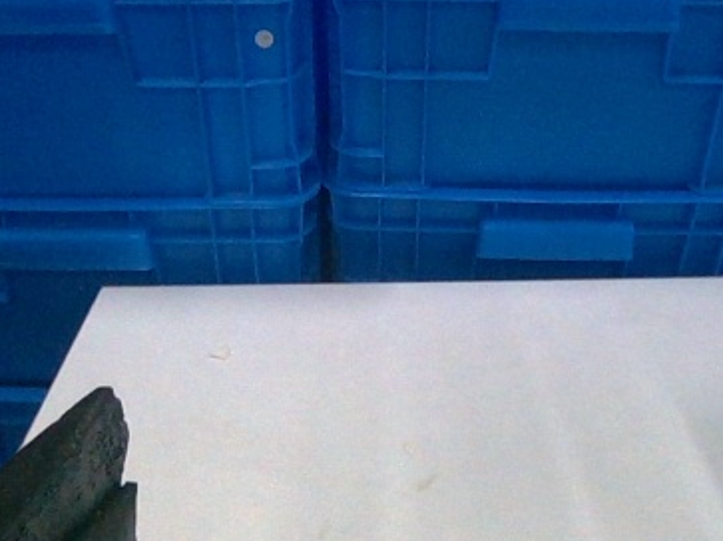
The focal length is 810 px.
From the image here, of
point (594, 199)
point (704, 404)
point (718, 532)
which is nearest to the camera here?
point (718, 532)

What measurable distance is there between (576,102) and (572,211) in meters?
0.08

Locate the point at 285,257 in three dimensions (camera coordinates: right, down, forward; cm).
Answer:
(-5.1, -0.9, 54.6)

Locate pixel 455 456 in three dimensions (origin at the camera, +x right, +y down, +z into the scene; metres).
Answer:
(0.047, 0.094, 0.409)

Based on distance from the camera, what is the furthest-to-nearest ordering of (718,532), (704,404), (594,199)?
(594,199)
(704,404)
(718,532)

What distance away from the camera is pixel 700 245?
0.56 meters

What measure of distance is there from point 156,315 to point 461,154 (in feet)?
0.72

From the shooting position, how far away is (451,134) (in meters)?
0.52

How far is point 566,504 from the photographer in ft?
1.25

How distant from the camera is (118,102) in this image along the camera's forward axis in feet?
1.58

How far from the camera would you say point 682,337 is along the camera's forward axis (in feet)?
1.60

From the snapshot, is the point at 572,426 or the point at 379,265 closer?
the point at 572,426

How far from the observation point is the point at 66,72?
1.547ft

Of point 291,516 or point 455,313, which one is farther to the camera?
point 455,313

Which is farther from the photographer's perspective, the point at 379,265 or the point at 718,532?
the point at 379,265

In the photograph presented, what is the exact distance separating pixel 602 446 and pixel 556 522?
59 mm

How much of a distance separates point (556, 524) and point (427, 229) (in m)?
0.24

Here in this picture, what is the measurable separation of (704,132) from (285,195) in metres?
0.28

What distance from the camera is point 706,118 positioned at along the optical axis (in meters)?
0.51

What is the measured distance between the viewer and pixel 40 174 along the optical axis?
1.675ft

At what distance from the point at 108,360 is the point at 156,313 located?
0.162 feet

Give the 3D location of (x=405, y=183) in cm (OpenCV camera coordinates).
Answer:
(2.9, -5.8, 53.7)

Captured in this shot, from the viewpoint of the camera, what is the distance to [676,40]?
47.8 cm
